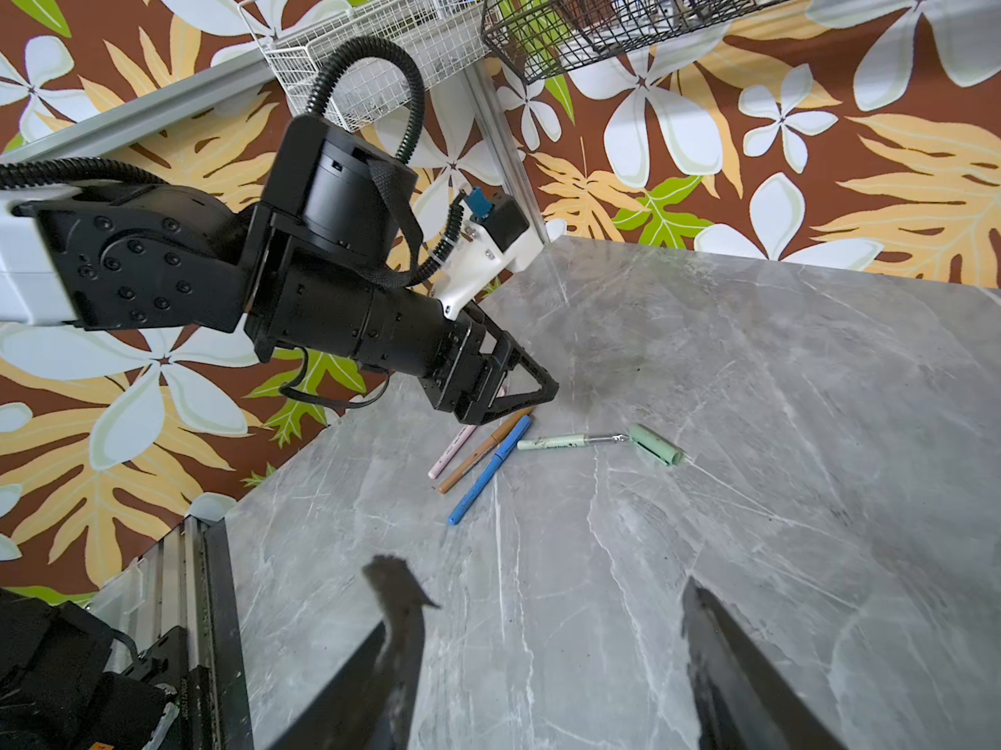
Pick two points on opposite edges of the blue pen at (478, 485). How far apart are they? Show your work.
True size ≈ 13.5 cm
Opposite edges: (450, 524), (529, 417)
Size in the image = √((529 - 450)² + (524 - 417)²) = 133 px
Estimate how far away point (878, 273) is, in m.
0.46
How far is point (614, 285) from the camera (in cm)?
63.6
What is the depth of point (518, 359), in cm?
30.5
